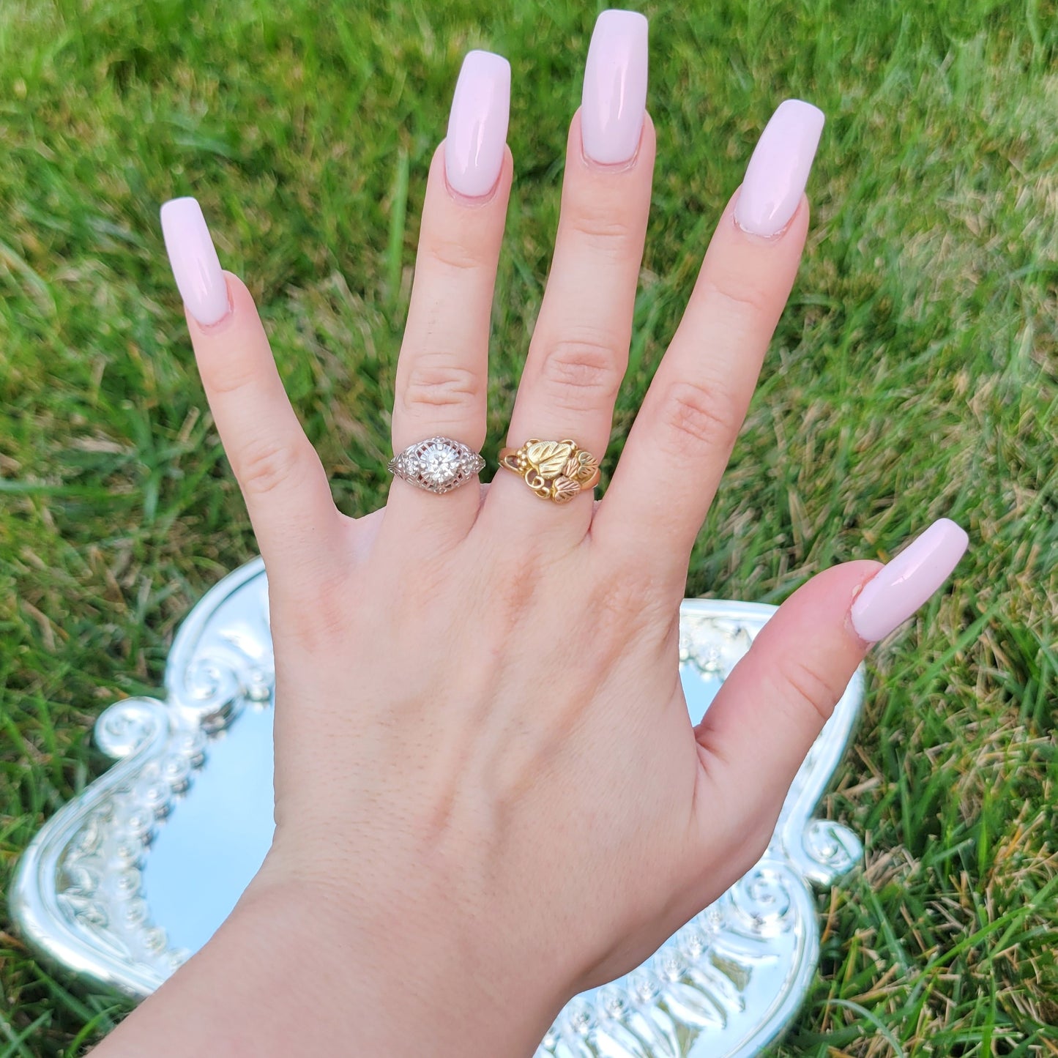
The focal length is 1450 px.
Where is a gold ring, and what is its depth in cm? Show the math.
Location: (553, 468)
Endpoints: (499, 456), (598, 478)
Span in pixels = sqrt((598 - 499)^2 + (478 - 456)^2) = 101 px
True span: about 1.9 cm
Distance from the camera = focal length * true span / span in pixels = 1450 * 1.9 / 101 = 27.3 cm
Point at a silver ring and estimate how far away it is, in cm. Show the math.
Location: (437, 465)
Endpoints: (389, 466), (484, 463)
Span in pixels = sqrt((484 - 389)^2 + (466 - 463)^2) = 95 px
True span: about 1.8 cm
Distance from the camera = focal length * true span / span in pixels = 1450 * 1.8 / 95 = 27.5 cm
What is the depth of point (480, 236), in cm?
27.9
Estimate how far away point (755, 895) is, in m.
0.309
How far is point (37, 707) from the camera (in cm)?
31.8
